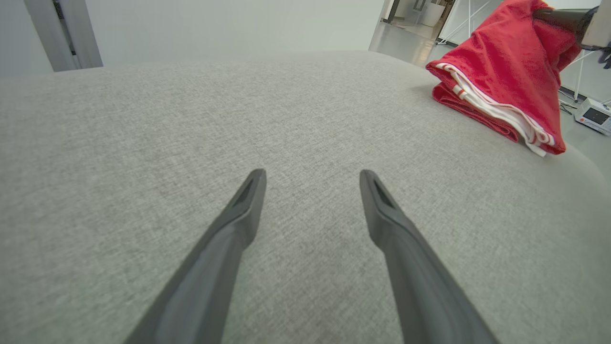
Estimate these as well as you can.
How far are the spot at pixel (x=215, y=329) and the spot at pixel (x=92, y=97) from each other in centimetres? about 18.1 cm
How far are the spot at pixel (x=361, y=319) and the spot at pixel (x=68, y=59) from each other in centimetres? about 58.6 cm
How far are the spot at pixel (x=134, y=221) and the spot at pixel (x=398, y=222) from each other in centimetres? about 10.2 cm
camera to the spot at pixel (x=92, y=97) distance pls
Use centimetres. about 15.5 cm
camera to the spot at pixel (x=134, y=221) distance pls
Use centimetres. about 9.3 cm
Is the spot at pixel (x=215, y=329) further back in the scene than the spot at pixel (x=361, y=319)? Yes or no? no
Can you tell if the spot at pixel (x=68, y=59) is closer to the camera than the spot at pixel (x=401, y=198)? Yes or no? no
